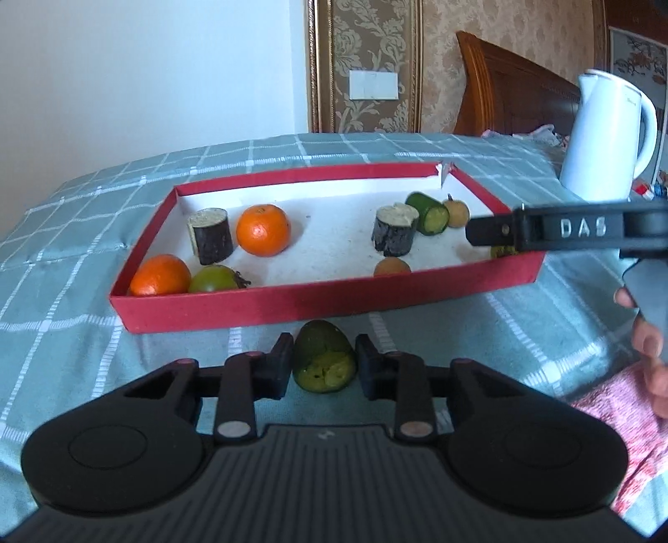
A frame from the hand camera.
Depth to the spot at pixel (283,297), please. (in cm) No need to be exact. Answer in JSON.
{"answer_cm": 17}
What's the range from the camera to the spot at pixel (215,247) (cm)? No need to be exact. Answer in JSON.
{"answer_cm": 23}
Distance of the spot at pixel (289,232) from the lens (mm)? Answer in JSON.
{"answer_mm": 240}
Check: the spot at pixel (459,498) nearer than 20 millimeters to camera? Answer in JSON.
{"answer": false}
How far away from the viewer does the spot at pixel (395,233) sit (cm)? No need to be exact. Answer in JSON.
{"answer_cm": 23}
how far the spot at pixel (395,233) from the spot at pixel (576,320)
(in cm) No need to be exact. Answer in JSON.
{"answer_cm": 16}
